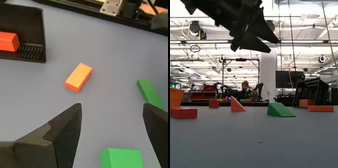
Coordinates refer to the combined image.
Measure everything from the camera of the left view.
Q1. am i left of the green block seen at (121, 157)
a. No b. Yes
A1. b

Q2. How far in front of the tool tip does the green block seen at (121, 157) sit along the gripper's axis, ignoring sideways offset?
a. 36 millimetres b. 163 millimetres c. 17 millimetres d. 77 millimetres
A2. d

